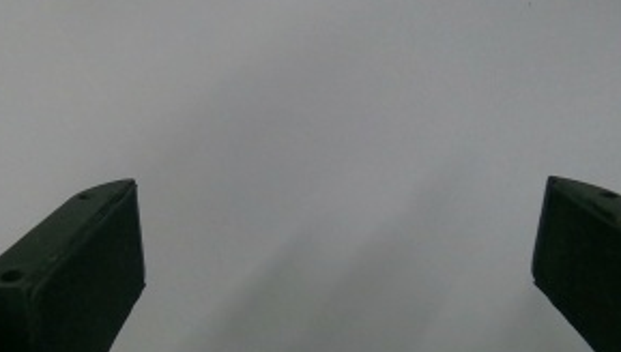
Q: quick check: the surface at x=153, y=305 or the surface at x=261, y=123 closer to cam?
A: the surface at x=153, y=305
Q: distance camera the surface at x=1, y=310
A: ~0.060 m
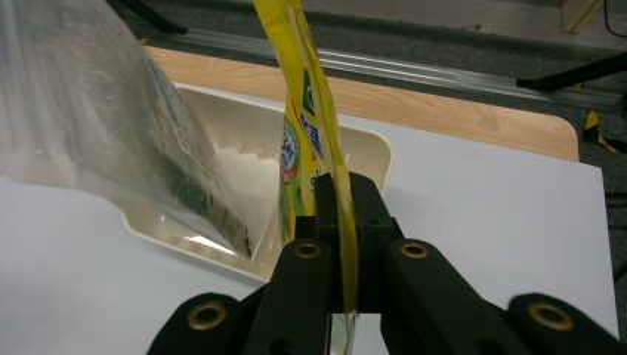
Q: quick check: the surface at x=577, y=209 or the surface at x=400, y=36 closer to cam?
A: the surface at x=577, y=209
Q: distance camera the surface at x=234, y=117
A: ~0.330 m
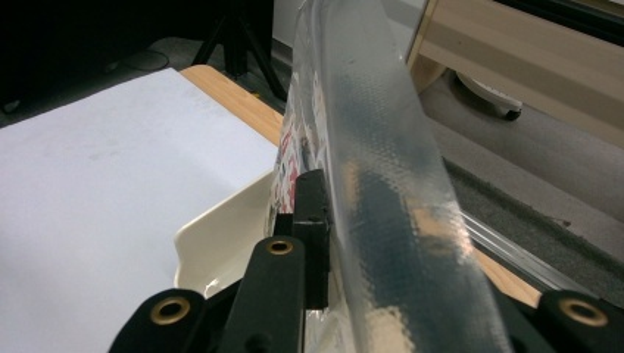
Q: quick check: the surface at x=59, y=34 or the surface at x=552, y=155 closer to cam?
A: the surface at x=59, y=34
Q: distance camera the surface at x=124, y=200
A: ~0.356 m
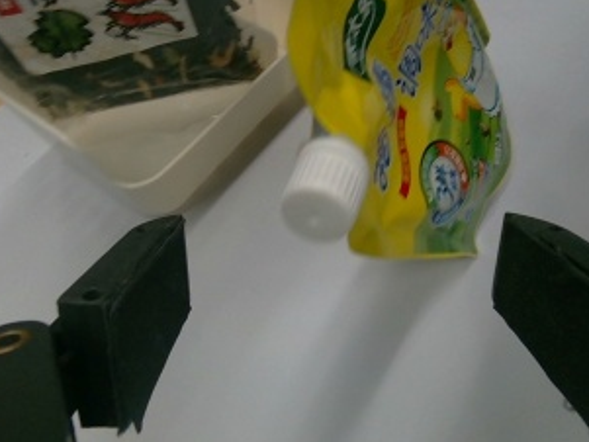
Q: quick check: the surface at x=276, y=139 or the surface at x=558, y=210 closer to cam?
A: the surface at x=558, y=210
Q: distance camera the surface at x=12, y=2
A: ~0.212 m
